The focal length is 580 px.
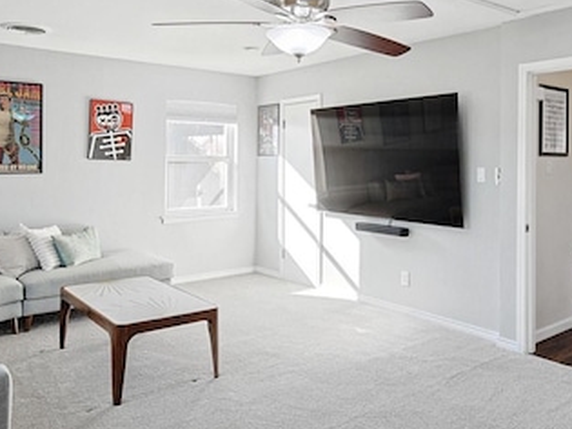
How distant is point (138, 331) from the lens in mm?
3520

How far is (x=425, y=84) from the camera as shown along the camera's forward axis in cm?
475

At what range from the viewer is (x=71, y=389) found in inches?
145

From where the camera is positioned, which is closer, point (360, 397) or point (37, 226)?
point (360, 397)

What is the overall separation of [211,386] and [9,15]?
2911 millimetres

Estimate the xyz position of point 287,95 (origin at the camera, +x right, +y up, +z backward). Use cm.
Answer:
(4, 134, -634)

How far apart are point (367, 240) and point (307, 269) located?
1008 millimetres

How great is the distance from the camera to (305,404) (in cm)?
337

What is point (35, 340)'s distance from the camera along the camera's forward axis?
15.1ft

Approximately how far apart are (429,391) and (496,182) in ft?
5.48

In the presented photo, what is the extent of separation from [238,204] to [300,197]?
35.7 inches

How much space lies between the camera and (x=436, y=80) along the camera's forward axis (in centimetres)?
466

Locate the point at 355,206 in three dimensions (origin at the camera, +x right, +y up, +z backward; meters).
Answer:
(0.66, 0.09, -5.35)

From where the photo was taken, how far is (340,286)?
585 cm

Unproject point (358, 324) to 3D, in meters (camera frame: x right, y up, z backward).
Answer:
(0.62, -0.90, -4.87)

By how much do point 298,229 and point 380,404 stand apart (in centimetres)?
318

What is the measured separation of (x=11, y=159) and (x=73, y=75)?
96 centimetres

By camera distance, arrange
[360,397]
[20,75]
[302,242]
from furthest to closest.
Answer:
[302,242] > [20,75] > [360,397]

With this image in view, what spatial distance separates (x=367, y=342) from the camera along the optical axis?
4.40m

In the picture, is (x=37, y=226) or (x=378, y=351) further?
(x=37, y=226)

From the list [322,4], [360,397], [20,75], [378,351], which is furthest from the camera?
[20,75]

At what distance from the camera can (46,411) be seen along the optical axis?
3385mm

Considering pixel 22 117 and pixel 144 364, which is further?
pixel 22 117
